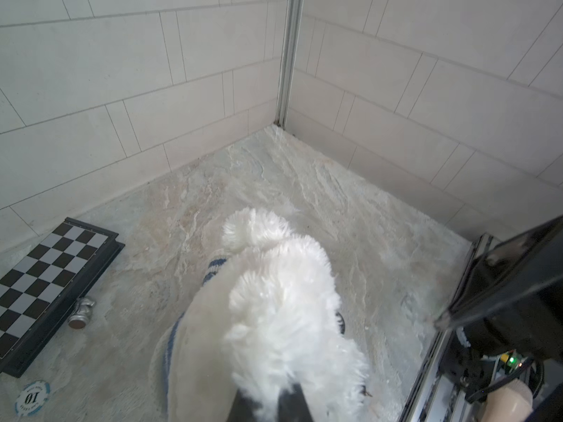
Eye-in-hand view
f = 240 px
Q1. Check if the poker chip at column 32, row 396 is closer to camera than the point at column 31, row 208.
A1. yes

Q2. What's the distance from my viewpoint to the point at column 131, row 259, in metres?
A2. 0.474 m

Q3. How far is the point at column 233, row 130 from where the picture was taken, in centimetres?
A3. 79.5 cm

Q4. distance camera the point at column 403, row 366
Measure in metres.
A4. 0.418 m

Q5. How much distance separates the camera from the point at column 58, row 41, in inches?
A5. 15.7 in

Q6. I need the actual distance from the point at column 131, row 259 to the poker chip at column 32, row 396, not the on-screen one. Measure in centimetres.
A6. 23.3 cm

